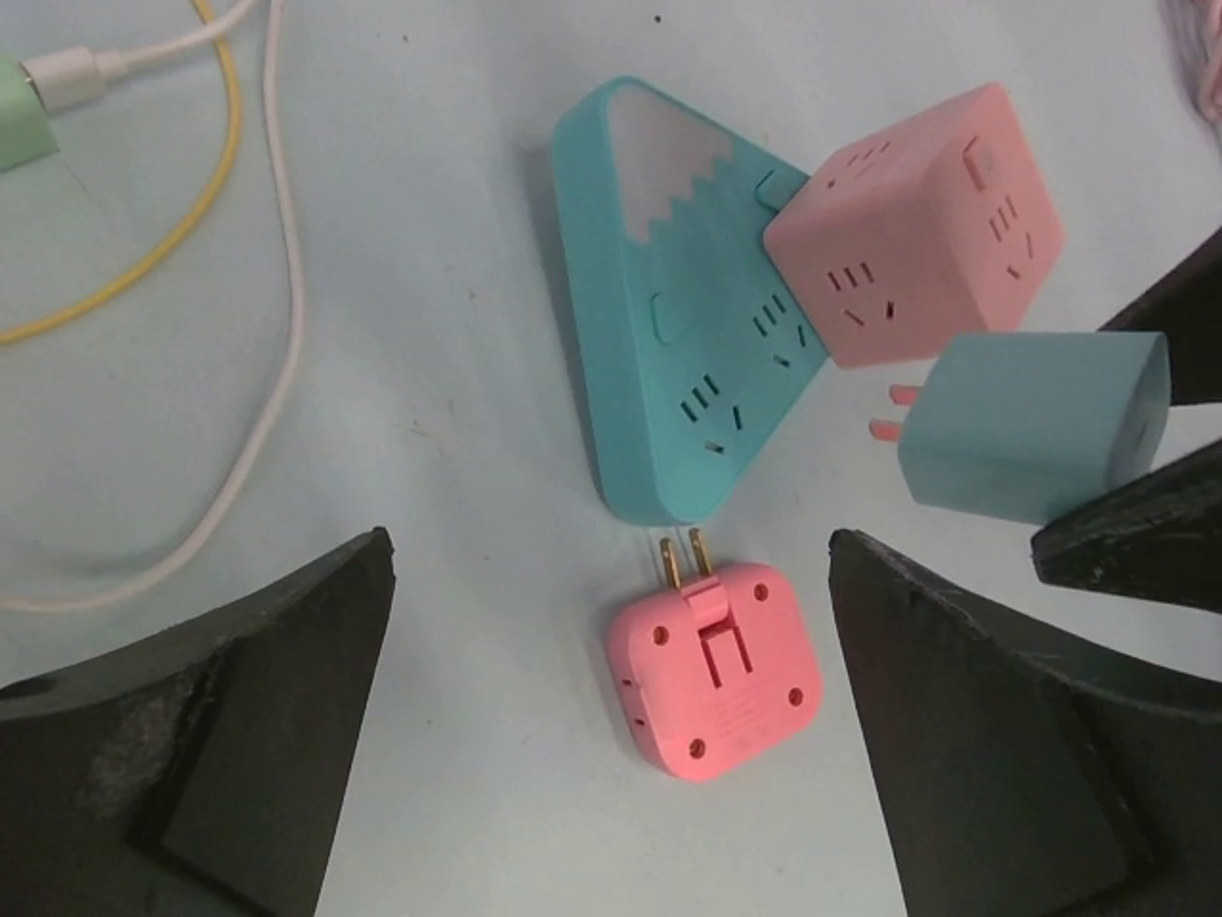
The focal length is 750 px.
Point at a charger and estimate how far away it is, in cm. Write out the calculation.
Pixel: (1032, 425)
Edges: (902, 428), (1163, 428)
Size in the image = 1163 − 902 = 261 px
Physical size ≈ 5.3 cm
Depth = focal length × physical size ÷ size in the image = 750 × 5.3 ÷ 261 = 15.2 cm
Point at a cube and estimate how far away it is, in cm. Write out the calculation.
Pixel: (917, 220)
Edges: (797, 299), (1044, 185)
Size in the image = √((1044 − 797)² + (299 − 185)²) = 272 px
Physical size ≈ 8.1 cm
Depth = focal length × physical size ÷ size in the image = 750 × 8.1 ÷ 272 = 22.3 cm
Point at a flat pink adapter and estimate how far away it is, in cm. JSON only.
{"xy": [720, 669], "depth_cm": 23.3}
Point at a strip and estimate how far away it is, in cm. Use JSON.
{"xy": [678, 325], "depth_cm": 22.4}
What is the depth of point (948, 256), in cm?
20.6
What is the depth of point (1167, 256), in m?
0.422
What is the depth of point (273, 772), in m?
0.100
